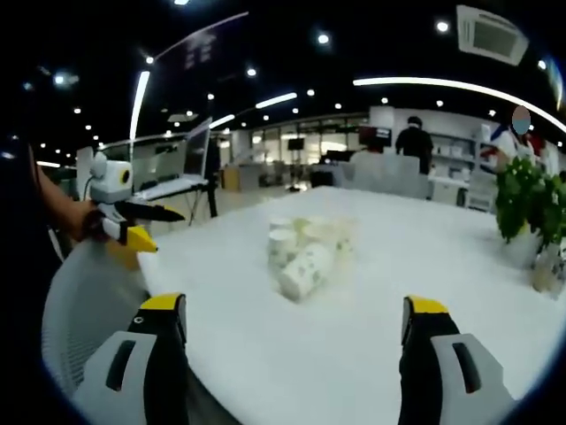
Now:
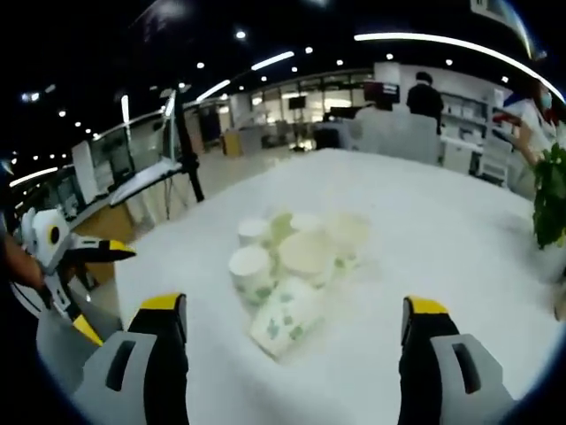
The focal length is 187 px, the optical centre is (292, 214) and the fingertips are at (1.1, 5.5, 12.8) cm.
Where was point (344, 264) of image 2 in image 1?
[342, 246]
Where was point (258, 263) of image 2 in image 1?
[289, 234]
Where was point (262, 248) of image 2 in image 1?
[288, 230]
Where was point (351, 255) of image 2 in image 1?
[346, 240]
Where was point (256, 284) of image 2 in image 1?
[286, 248]
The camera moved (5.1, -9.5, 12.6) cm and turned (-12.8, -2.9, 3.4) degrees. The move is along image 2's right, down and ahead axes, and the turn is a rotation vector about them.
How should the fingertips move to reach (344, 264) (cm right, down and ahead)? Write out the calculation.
Match in image 1: (342, 246)
Lens distortion: small
Without the rotation = (342, 246) rotated by (12.8, 2.9, -3.4) degrees = (352, 201)
Shift in y = 201 - 264 = -63 px
Pixels from centre = 201 - 214 = -13 px
Depth = (focal length · move down - pixels from centre · move ahead) / shift = (187 · (-9.5) - (-13) · 12.6) / (-63) = (-1776.5 - (-163.8)) / (-63) = -1612.7 / (-63) = 25.6 cm
Right of the camera ≈ 7.5 cm
Down from the camera ≈ 7.2 cm
Offset = (right, down, depth) - fingertips = (7.5, 7.2, 25.6) - (1.1, 5.5, 12.8) = (6.4, 1.7, 12.8) cm
Would closing now pinch that exact spot? no
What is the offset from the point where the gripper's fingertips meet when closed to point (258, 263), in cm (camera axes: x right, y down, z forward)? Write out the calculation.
Match in image 1: (289, 234)
Lens distortion: small
Without the rotation = (289, 234) rotated by (12.8, 2.9, -3.4) degrees = (298, 192)
Shift in y = 192 - 263 = -71 px
Pixels from centre = 192 - 214 = -22 px
Depth = (focal length · move down - pixels from centre · move ahead) / shift = (187 · (-9.5) - (-22) · 12.6) / (-71) = (-1776.5 - (-277.2)) / (-71) = -1499.3 / (-71) = 21.1 cm
Right of the camera ≈ -3.9 cm
Down from the camera ≈ 5.7 cm
Offset = (right, down, depth) - fingertips = (-3.9, 5.7, 21.1) - (1.1, 5.5, 12.8) = (-5.0, 0.2, 8.3) cm
Would closing now pinch that exact spot? no
